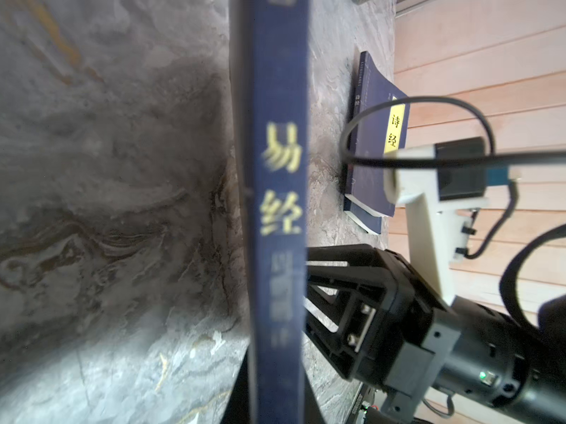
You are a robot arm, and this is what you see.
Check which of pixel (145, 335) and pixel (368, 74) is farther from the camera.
Looks like pixel (368, 74).
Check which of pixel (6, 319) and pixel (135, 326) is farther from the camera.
Looks like pixel (135, 326).
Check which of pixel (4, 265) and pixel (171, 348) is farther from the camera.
Looks like pixel (171, 348).
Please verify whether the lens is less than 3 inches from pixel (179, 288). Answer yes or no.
no
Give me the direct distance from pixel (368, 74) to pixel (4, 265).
14.8 inches
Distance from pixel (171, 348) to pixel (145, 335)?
Somewhere around 0.8 inches.
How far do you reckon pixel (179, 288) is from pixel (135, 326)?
About 1.0 inches.
